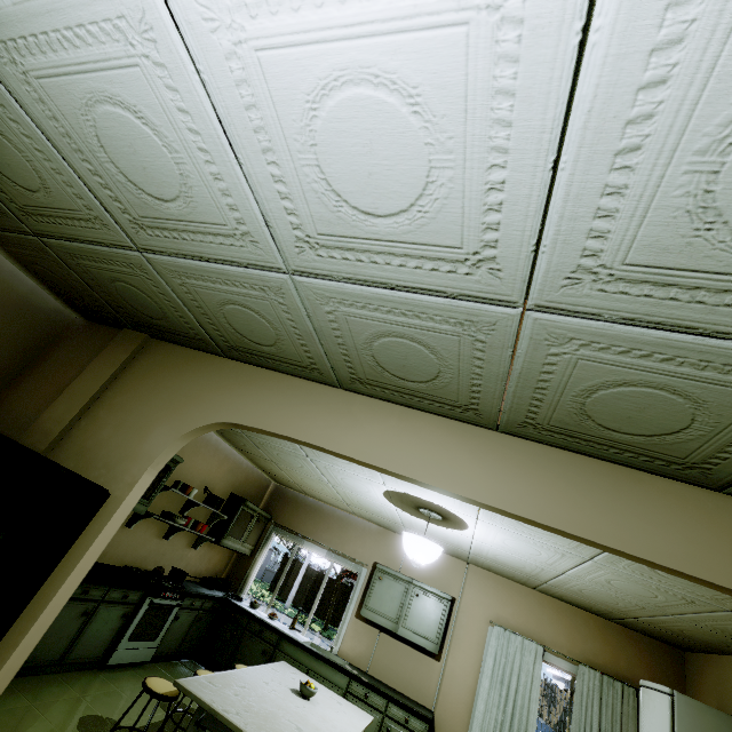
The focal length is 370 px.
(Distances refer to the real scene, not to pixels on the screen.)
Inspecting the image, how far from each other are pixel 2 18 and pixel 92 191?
2.14 feet

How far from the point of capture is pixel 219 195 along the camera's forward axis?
1.43 metres

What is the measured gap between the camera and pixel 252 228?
151 cm

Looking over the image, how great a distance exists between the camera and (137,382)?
2.86 meters

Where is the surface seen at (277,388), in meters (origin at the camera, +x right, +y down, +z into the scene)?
(-0.62, 0.16, 2.56)

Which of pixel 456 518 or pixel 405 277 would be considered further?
pixel 456 518

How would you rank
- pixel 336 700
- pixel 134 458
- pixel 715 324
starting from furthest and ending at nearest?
pixel 336 700, pixel 134 458, pixel 715 324

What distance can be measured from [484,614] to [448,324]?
5.82 m

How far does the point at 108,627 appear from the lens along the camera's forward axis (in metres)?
3.99

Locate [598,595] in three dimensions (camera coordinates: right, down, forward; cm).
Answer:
(271, 267, 425)

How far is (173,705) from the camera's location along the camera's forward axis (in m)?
4.03

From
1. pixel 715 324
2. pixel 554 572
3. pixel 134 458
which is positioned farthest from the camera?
pixel 554 572

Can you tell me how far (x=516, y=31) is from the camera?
73cm

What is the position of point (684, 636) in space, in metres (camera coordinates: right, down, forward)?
(3.68, 3.12, 4.23)

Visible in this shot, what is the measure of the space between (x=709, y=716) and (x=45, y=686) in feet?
20.9

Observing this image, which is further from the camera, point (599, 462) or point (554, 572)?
point (554, 572)

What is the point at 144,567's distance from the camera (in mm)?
4922

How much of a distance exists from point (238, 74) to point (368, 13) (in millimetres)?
425

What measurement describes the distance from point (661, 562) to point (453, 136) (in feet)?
6.31

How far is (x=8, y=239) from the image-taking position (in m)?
2.62

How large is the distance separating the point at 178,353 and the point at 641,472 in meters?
3.16

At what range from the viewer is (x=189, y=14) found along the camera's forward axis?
3.10 ft

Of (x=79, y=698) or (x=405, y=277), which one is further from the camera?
(x=79, y=698)
